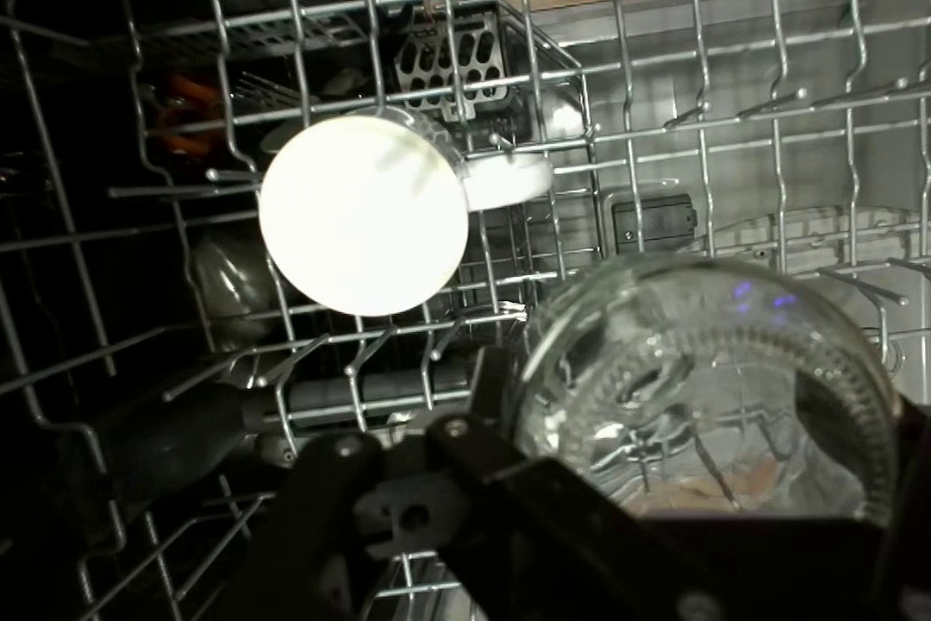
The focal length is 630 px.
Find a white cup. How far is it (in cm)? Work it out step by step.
Location: (365, 216)
Edges: (324, 119), (458, 264)
Size in pixels = sqrt((458 - 324)^2 + (264 - 119)^2) = 197 px
Real size: about 7.4 cm
Depth = focal length * real size / size in pixels = 630 * 7.4 / 197 = 23.7 cm
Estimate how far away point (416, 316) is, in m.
0.380
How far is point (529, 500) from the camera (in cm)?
9.0
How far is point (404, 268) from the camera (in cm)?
26.0
